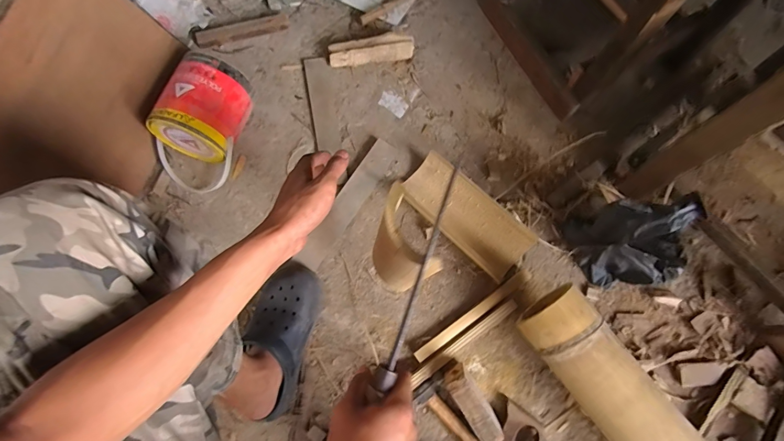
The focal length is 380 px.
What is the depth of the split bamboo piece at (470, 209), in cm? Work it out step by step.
Edges: (416, 169), (520, 260)
Real span ~ 28.1 cm
Span in pixels = sqrt((520 - 416)**2 + (260 - 169)**2) = 138 px
Distance from the camera = focal length * real span / span in pixels = 380 * 28.1 / 138 = 77.4 cm
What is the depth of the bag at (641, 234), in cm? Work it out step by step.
Edges: (559, 228), (705, 215)
Real span ~ 25.2 cm
Span in pixels = sqrt((705 - 559)**2 + (228 - 215)**2) = 147 px
Distance from the camera = focal length * real span / span in pixels = 380 * 25.2 / 147 = 65.1 cm
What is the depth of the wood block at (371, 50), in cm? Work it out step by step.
Edges: (328, 54), (414, 45)
Real span ~ 20.2 cm
Span in pixels = sqrt((414 - 328)**2 + (54 - 45)**2) = 86 px
Distance from the camera = focal length * real span / span in pixels = 380 * 20.2 / 86 = 89.3 cm
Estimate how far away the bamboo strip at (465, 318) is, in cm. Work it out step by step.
Edges: (416, 359), (526, 272)
Real span ~ 26.7 cm
Span in pixels = sqrt((526 - 416)**2 + (359 - 272)**2) = 140 px
Distance from the camera = focal length * real span / span in pixels = 380 * 26.7 / 140 = 72.5 cm
